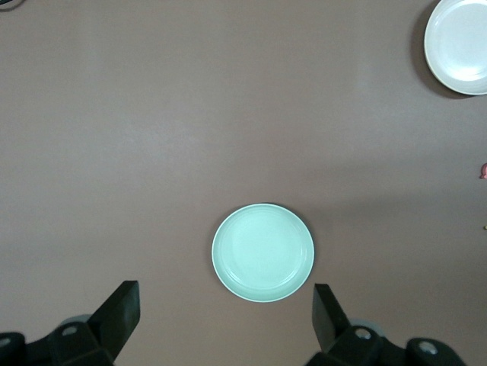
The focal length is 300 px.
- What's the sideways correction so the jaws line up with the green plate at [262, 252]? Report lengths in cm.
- 4.4 cm to the right
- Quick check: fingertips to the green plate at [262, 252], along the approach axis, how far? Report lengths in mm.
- 424 mm
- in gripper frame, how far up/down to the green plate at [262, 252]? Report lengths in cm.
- 10.9 cm down
